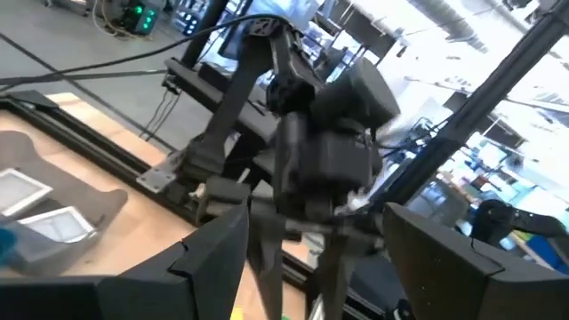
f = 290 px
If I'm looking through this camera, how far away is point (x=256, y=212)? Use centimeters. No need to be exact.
22 centimeters.
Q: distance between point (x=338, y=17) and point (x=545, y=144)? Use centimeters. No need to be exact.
366 centimeters.
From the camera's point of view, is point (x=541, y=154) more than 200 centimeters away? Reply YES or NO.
YES.
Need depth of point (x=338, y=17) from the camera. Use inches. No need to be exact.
186 inches.
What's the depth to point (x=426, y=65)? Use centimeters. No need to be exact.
455 centimeters.
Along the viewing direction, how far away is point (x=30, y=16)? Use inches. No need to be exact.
111 inches.
